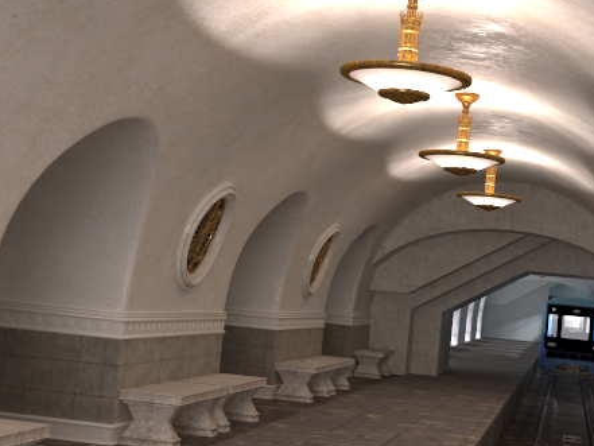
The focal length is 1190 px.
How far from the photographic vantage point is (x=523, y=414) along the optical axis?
97.5ft

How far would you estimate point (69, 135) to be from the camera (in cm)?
894

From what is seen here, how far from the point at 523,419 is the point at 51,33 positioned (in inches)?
885

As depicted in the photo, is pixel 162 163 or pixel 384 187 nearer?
pixel 162 163

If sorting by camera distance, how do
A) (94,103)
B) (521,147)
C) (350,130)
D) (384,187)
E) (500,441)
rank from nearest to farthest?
(94,103) → (350,130) → (521,147) → (384,187) → (500,441)

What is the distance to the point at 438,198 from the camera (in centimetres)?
2330

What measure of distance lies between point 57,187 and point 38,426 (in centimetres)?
344

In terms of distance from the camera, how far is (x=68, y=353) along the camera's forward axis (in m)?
11.4

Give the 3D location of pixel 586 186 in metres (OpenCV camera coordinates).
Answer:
(4.62, -0.58, 18.78)

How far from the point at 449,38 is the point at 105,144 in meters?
3.26

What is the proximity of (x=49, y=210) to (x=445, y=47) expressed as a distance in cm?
404

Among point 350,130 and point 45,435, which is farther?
point 350,130

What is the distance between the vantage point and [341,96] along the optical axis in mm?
12825

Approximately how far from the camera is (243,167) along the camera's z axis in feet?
42.3

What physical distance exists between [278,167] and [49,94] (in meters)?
5.85

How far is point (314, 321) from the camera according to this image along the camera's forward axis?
64.1 ft

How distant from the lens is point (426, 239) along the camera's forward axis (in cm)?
2386

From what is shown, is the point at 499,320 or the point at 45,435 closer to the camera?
the point at 45,435

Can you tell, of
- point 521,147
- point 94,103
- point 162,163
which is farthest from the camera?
point 521,147

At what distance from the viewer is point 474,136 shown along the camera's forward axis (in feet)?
56.1

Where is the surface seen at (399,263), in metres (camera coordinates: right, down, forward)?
(2.09, 0.82, 24.29)

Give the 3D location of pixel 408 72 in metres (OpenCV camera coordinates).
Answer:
(0.81, -1.09, 8.60)

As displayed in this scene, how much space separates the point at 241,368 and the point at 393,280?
302 inches
